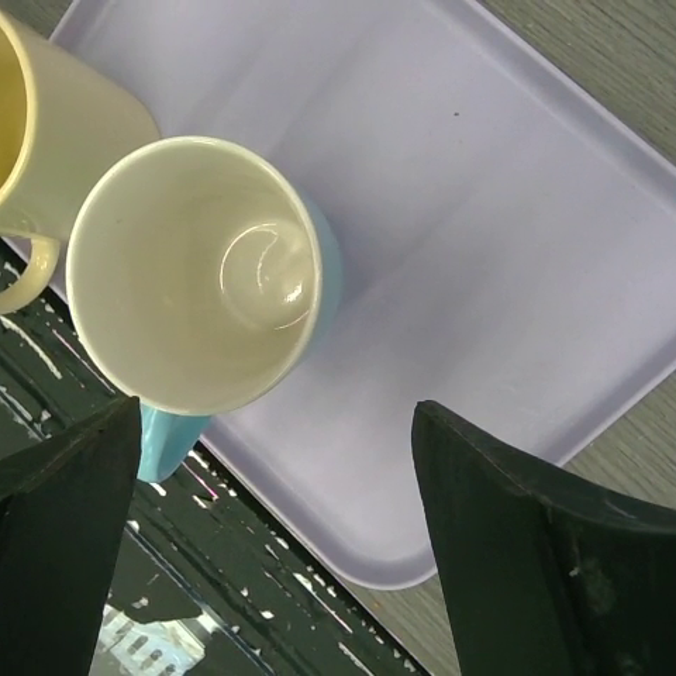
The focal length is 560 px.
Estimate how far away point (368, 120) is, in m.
0.24
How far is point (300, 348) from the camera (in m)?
0.16
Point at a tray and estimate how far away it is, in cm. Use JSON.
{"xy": [538, 266], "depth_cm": 23.4}
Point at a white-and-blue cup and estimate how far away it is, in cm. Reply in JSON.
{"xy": [203, 278], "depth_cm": 25.1}
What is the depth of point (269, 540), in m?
0.28
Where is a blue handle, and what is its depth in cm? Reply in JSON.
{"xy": [169, 435], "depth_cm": 18.5}
